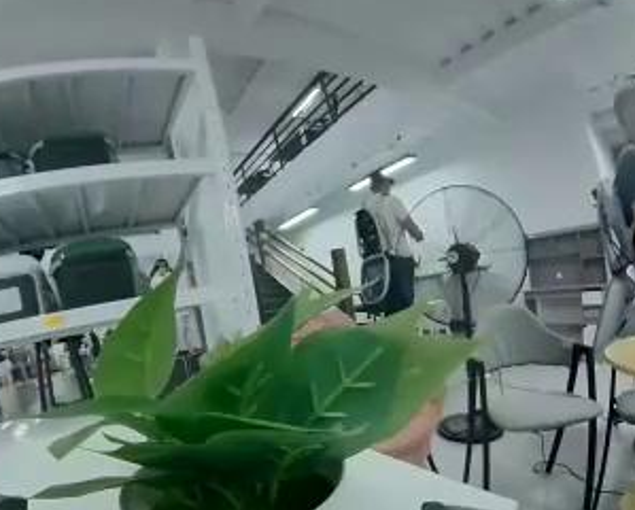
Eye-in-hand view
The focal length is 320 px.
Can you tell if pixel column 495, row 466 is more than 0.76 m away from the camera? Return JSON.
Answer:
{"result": true}
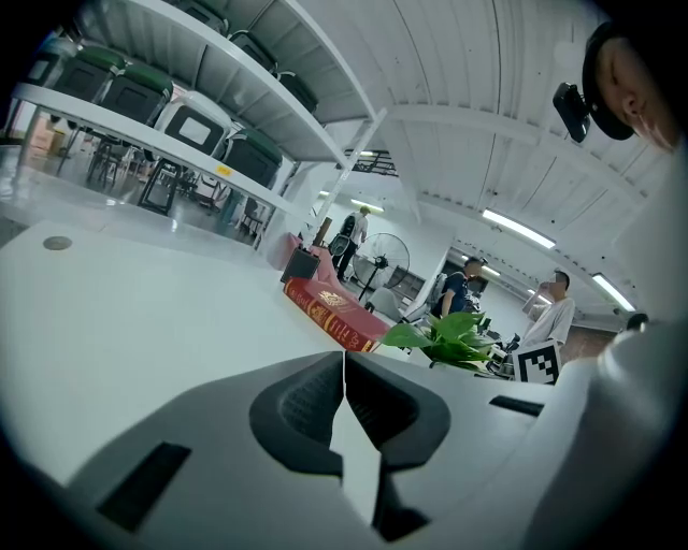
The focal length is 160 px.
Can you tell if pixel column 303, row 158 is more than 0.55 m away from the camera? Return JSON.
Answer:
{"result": true}
